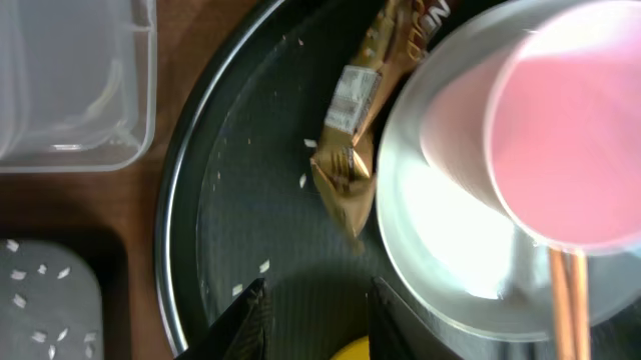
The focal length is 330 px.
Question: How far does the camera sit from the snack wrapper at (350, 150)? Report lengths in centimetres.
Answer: Depth: 15 centimetres.

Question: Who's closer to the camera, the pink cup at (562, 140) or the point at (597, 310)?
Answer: Closer: the pink cup at (562, 140)

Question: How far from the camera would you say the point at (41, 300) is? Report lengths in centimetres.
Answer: About 18 centimetres from the camera.

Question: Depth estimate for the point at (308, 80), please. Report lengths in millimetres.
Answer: It's 173 millimetres away.

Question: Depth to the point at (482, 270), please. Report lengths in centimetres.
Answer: Maybe 20 centimetres.

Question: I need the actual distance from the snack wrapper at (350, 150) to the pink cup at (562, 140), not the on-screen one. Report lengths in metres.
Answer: The distance is about 0.08 metres.

